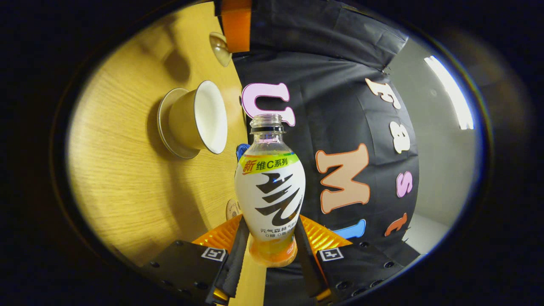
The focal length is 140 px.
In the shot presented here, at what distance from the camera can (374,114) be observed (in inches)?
25.97

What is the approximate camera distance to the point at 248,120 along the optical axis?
70.7 centimetres

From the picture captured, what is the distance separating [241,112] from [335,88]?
1.829 feet

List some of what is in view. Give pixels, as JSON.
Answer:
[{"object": "teacup", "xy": [200, 119]}, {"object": "lid", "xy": [221, 48]}, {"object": "water bottle", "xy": [270, 186]}]

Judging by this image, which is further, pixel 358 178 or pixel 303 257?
pixel 358 178

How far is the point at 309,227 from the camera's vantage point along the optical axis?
10.6 cm

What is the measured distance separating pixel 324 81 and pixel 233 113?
550mm

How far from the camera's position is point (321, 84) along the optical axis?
632 mm

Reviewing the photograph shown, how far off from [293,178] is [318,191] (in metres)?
0.61

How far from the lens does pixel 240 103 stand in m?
0.63

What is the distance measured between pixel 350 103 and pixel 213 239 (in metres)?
0.88

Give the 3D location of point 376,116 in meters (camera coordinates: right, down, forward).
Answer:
(0.684, -0.301, 0.660)

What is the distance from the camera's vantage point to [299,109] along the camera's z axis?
0.67m

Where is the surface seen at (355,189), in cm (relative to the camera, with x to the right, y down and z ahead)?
(45.2, 20.5, 61.9)

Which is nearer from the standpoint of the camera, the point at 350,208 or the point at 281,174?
the point at 281,174

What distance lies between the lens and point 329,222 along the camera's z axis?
60.6cm

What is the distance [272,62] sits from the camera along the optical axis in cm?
60.7

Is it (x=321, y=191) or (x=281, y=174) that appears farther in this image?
(x=321, y=191)
